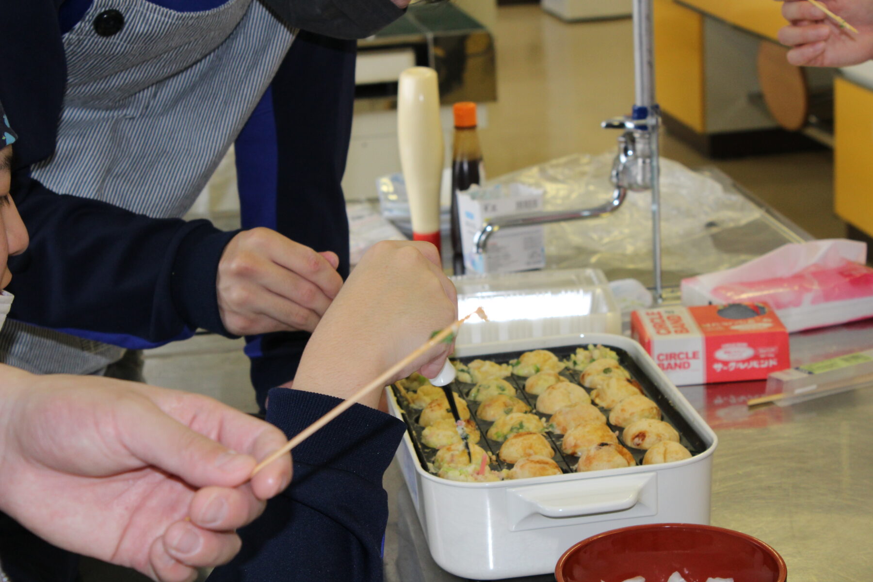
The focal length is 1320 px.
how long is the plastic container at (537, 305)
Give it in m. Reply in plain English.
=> Around 0.15 meters, longest side.
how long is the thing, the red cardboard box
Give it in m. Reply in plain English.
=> My estimate is 0.13 meters.
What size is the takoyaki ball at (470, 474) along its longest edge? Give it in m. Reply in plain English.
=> 0.04 meters end to end.
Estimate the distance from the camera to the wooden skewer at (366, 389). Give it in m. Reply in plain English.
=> It's about 0.80 meters away.
